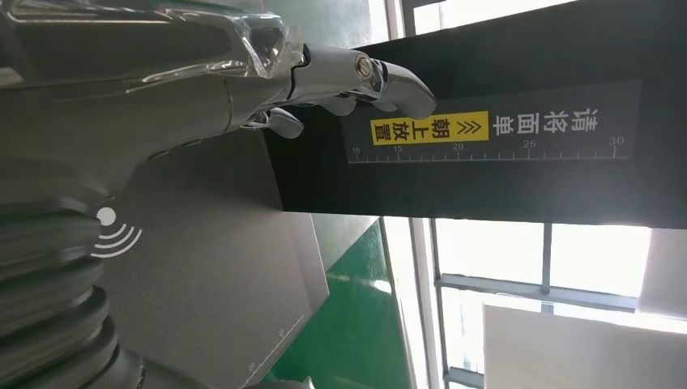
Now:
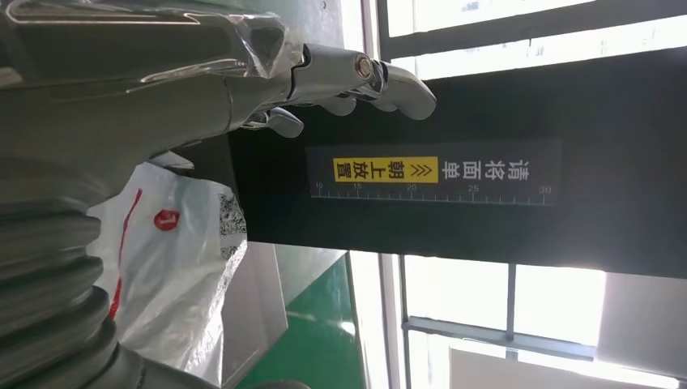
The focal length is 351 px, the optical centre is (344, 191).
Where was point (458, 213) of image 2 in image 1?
[511, 172]
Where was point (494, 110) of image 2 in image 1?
[556, 52]
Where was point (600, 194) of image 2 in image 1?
out of view
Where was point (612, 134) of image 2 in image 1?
out of view
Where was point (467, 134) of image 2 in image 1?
[522, 83]
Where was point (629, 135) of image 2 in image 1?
out of view
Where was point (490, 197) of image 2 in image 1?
[549, 152]
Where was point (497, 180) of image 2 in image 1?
[559, 133]
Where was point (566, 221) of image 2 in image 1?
[641, 175]
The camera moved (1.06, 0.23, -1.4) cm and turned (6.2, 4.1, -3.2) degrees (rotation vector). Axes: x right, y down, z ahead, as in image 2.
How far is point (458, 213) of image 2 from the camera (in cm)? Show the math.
In image 1: (511, 172)
Lens distortion: small
Corrected for the turn = (511, 172) rotated by (-6.2, -4.1, 3.2) degrees = (481, 218)
Disparity in x = 481 − 458 = 23 px
Pixels from centre = 481 − 344 = 137 px
Depth = (focal length × move right − pixels from centre × move ahead) / disparity = (351 × 1.06 − 137 × (-1.4)) / 23 = (372.06 − (-191.8)) / 23 = 563.86 / 23 = 24.5 cm
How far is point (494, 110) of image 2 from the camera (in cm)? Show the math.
In image 1: (556, 52)
Lens distortion: small
Corrected for the turn = (556, 52) rotated by (-6.2, -4.1, 3.2) degrees = (523, 109)
Disparity in x = 523 − 494 = 29 px
Pixels from centre = 523 − 344 = 179 px
Depth = (focal length × move right − pixels from centre × move ahead) / disparity = (351 × 1.06 − 179 × (-1.4)) / 29 = (372.06 − (-250.6)) / 29 = 622.66 / 29 = 21.5 cm
